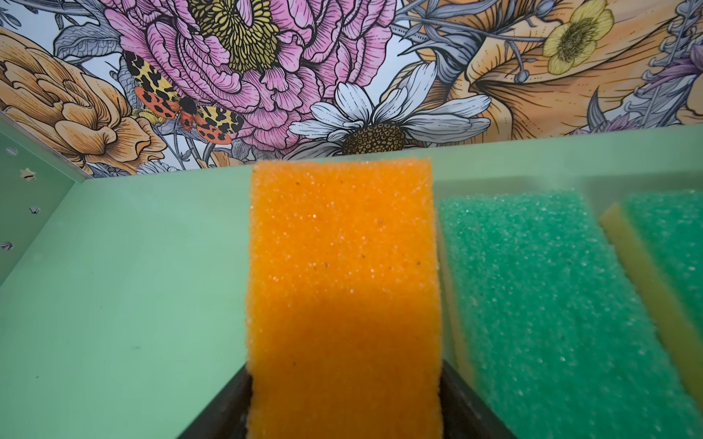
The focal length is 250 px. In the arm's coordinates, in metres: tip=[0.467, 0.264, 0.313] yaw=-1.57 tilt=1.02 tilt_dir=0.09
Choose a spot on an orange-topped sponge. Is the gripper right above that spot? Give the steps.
Orange-topped sponge: at (342, 265)
Going straight down, the gripper lands at: (350, 376)
Error right in the picture ~ 0.006 m (as if seen from straight overhead; perspective puts the point's pixel left of the landing spot)
Error up in the picture ~ 0.025 m
Picture right, in the arm's axes = (cos(yaw), sin(yaw)) = (cos(-1.57), sin(-1.57)) = (0.001, -1.000)
Picture up, in the arm's axes = (-sin(yaw), cos(yaw)) = (1.000, 0.001)
Move = error right * picture right + error up * picture up = 0.006 * (0.001, -1.000) + 0.025 * (1.000, 0.001) = (0.025, -0.006) m
Goal = tip + move = (0.467, 0.264) + (0.025, -0.006) = (0.492, 0.258) m
Distance to move = sqrt(0.025**2 + (-0.006)**2) = 0.026 m
Lined up (within 0.02 m)? 0.026 >= 0.02, so no
